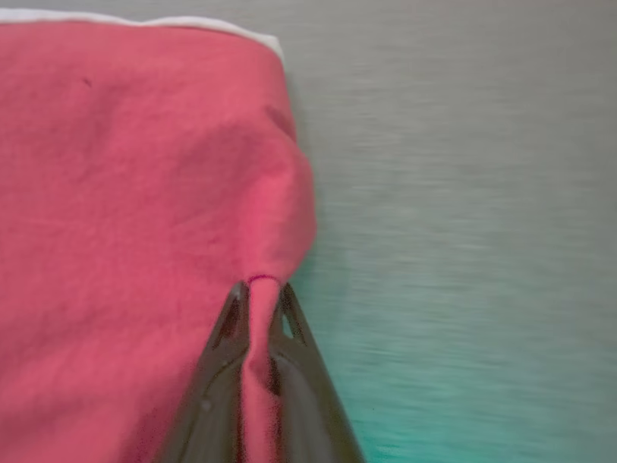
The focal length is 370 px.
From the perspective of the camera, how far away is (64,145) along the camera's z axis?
0.461 ft

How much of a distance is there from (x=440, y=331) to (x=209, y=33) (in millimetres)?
152

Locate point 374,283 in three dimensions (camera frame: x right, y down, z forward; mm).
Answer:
(19, 16, 114)

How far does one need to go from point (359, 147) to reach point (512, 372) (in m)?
0.084

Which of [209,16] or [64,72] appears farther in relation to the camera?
[209,16]

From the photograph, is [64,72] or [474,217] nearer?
[474,217]

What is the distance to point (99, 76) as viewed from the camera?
0.148 metres

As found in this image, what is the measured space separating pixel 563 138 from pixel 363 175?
0.070m

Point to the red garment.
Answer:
(19, 208)

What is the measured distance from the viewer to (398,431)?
0.316ft

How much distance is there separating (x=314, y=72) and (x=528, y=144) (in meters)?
0.082

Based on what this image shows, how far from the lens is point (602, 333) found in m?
0.109

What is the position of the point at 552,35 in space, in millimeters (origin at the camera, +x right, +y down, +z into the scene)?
(99, -80, 170)

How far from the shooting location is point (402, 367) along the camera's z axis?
103 millimetres

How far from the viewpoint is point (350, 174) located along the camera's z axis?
0.435ft

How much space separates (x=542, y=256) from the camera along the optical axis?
119 mm

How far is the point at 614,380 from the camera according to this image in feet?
0.339
